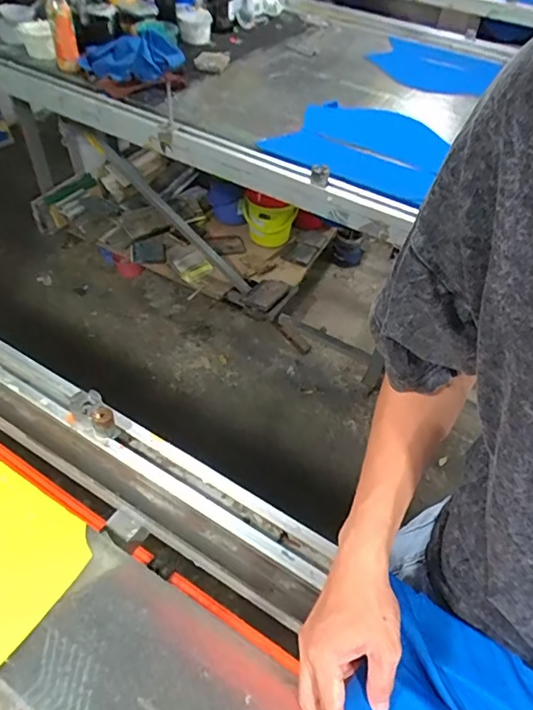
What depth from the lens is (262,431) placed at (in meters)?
1.637

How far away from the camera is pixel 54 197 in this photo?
1.741 metres

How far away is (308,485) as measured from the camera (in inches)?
59.33

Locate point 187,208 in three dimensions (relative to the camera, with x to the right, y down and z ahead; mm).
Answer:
(-311, -582, 1974)

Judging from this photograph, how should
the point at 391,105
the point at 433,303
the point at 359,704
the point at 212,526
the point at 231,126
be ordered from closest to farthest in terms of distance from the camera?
the point at 433,303, the point at 359,704, the point at 212,526, the point at 231,126, the point at 391,105

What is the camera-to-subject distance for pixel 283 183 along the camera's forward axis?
110.4 cm

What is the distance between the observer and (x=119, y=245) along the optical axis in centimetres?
184.3

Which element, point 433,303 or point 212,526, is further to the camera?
point 212,526

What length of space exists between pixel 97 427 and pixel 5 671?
0.253 metres

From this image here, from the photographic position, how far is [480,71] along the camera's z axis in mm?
1714

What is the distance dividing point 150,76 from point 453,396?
4.061 feet

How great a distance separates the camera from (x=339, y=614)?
1.384 ft

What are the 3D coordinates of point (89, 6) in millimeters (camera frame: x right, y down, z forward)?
(-519, -1024, 1461)

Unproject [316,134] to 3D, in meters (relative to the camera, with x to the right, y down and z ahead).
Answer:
(0.125, -0.548, 1.234)

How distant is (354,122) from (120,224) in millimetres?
946

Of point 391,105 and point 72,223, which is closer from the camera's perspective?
point 391,105

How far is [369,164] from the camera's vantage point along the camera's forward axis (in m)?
1.127

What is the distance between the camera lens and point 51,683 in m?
0.467

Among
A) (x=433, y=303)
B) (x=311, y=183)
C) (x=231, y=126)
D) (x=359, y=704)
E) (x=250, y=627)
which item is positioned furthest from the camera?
(x=231, y=126)

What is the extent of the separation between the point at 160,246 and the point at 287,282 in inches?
19.31

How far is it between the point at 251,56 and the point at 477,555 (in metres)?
1.624

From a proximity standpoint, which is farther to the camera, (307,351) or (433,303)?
(307,351)

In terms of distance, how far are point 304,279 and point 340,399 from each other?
497 mm
